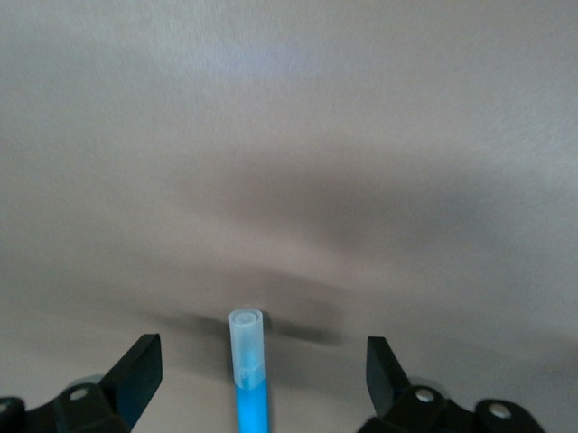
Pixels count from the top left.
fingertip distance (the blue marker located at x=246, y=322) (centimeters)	1.6
